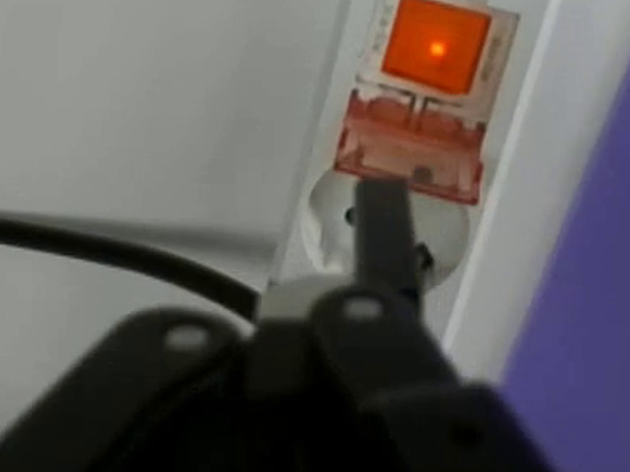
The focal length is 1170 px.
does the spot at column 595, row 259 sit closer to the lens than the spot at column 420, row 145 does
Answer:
Nope
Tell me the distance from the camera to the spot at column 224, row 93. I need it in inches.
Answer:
12.5 inches
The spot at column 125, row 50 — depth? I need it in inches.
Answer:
12.4 inches
